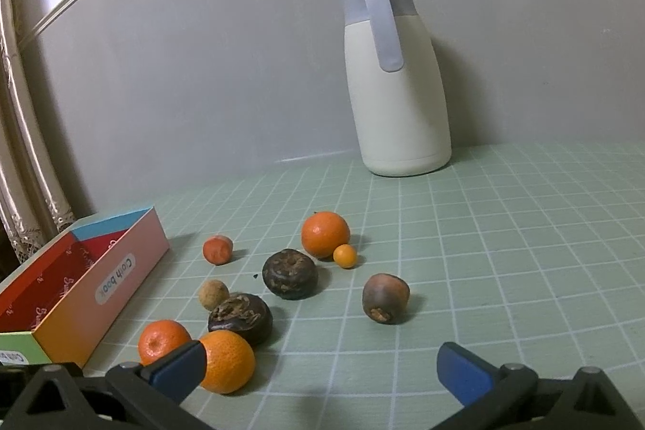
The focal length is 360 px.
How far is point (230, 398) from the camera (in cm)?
20.3
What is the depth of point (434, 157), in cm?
44.2
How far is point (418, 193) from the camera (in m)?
0.405
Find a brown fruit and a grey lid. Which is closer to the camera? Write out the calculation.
Brown fruit: at (386, 298), depth: about 22.0 cm
Grey lid: at (356, 5), depth: about 35.8 cm
Comparison: 22.0 < 35.8
Closer to the camera: brown fruit
